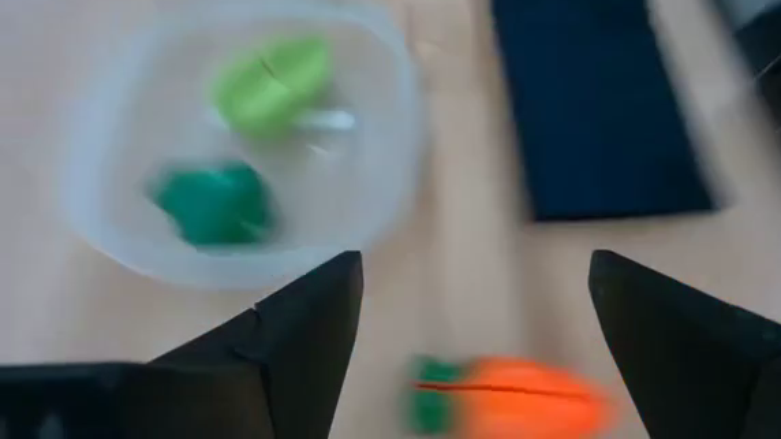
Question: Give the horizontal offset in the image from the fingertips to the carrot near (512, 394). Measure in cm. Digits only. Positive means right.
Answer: 2.0

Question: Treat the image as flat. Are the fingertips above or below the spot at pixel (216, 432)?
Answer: above

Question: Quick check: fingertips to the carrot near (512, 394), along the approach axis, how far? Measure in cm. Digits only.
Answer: 4.9

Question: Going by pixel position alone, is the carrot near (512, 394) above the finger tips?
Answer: no

